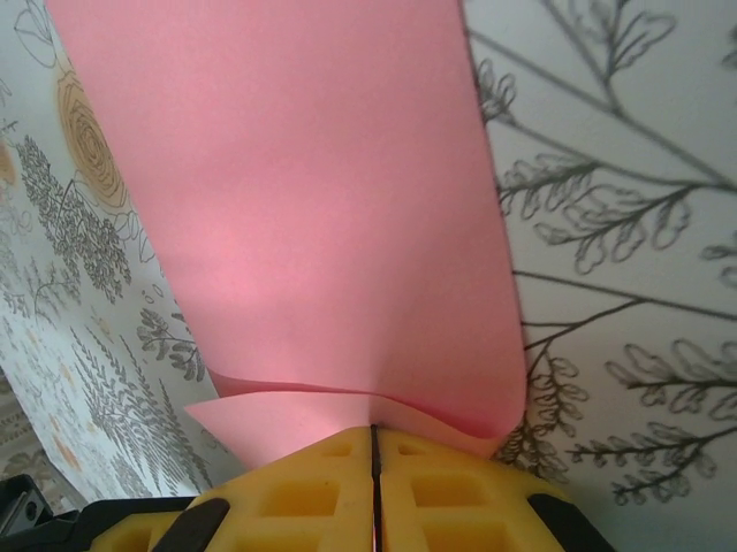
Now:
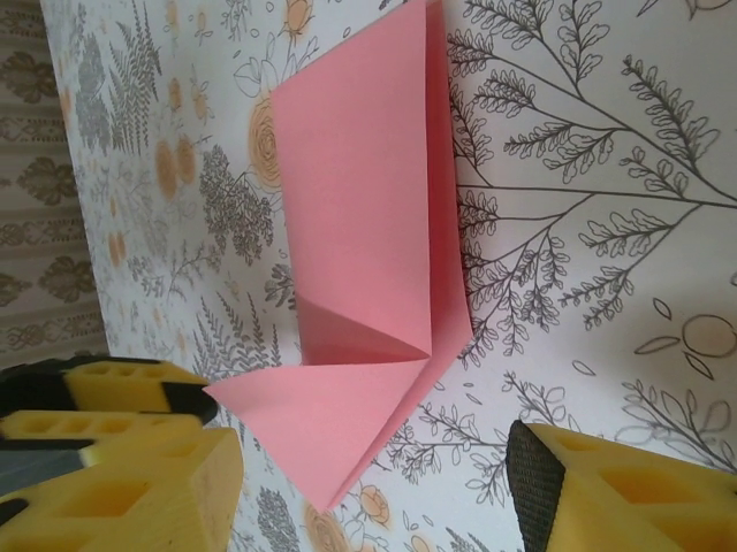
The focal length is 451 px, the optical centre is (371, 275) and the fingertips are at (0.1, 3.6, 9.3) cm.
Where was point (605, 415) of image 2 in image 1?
out of view
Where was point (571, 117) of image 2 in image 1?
[597, 152]
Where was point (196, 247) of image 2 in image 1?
[47, 269]
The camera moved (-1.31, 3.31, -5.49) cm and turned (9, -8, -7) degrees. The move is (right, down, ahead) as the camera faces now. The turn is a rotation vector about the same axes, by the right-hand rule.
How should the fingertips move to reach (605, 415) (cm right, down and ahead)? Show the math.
Match in image 1: out of view, so can't triangulate
Estimated depth ≈ 10.7 cm
Right of the camera = (x − centre x) × depth ÷ focal length = (605 − 371) × 10.7 ÷ 451 = 5.6 cm
Down from the camera = (y − centre y) × depth ÷ focal length = (415 − 275) × 10.7 ÷ 451 = 3.3 cm
Offset = (right, down, depth) − fingertips = (5.6, 3.3, 10.7) − (0.1, 3.6, 9.3) = (5.5, -0.3, 1.4) cm
Would the fingertips close on that exact spot? no
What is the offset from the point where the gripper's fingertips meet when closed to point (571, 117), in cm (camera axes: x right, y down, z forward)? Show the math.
Match in image 1: (597, 152)
Lens distortion: small
Corrected for the turn = (597, 152) rotated by (-9, 8, 7) degrees = (685, 252)
Parallax in y = 252 − 117 = 135 px
Pixels from centre = 252 − 275 = -23 px
Depth = (focal length × move down − pixels from centre × move ahead) ÷ parallax = (451 × 3.31 − (-23) × (-5.49)) ÷ 135 = (1492.81 − 126.27) ÷ 135 = 1366.54 ÷ 135 = 10.1 cm
Right of the camera = (x − centre x) × depth ÷ focal length = (571 − 371) × 10.1 ÷ 451 = 4.5 cm
Down from the camera = (y − centre y) × depth ÷ focal length = (117 − 275) × 10.1 ÷ 451 = -3.5 cm
Offset = (right, down, depth) − fingertips = (4.5, -3.5, 10.1) − (0.1, 3.6, 9.3) = (4.4, -7.1, 0.8) cm
Would the fingertips close on that exact spot? no
